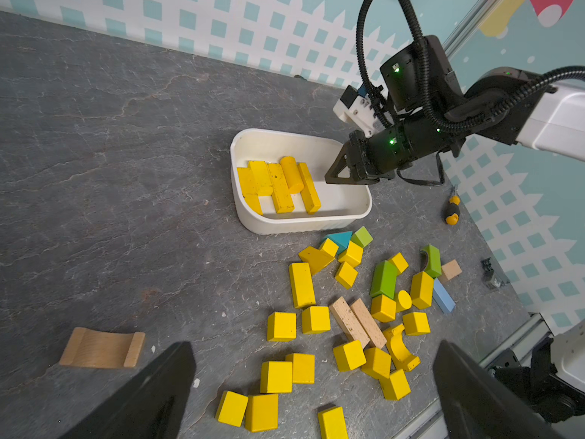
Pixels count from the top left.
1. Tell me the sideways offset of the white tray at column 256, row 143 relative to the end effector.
90 millimetres to the left
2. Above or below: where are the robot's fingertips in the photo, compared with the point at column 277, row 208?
below
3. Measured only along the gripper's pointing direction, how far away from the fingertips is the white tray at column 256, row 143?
362 millimetres
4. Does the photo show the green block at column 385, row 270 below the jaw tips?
no
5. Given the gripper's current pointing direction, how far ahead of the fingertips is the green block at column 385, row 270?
298 millimetres
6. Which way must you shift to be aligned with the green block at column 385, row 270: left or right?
right
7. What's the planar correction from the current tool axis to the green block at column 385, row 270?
132 millimetres to the right; 198 millimetres down
